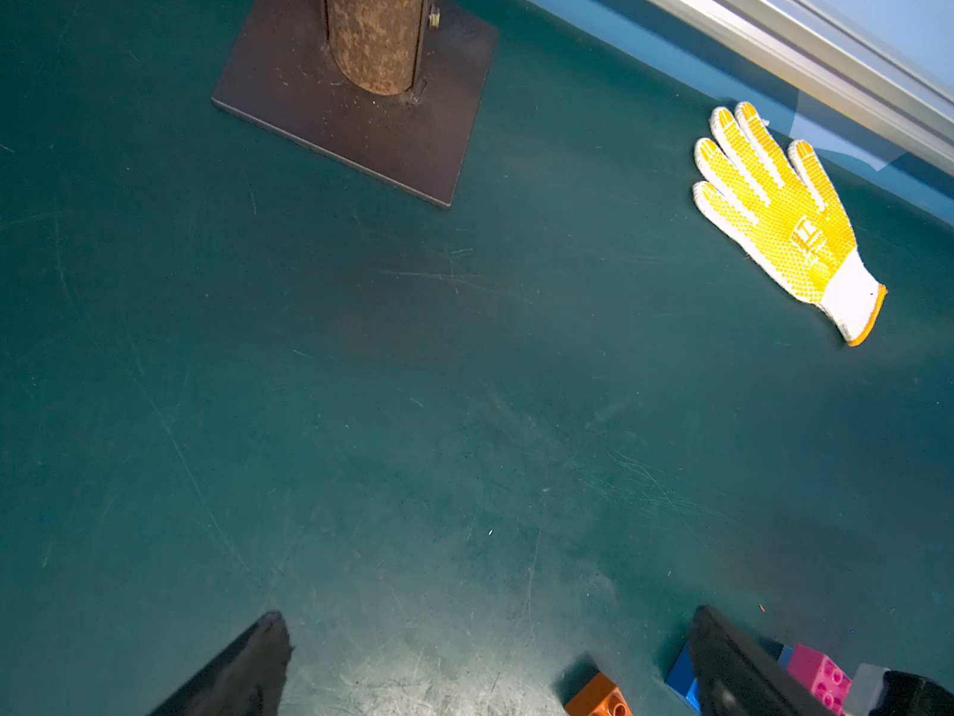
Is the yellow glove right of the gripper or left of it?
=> right
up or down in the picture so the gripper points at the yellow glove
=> up
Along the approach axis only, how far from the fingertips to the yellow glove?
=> 31.0 cm
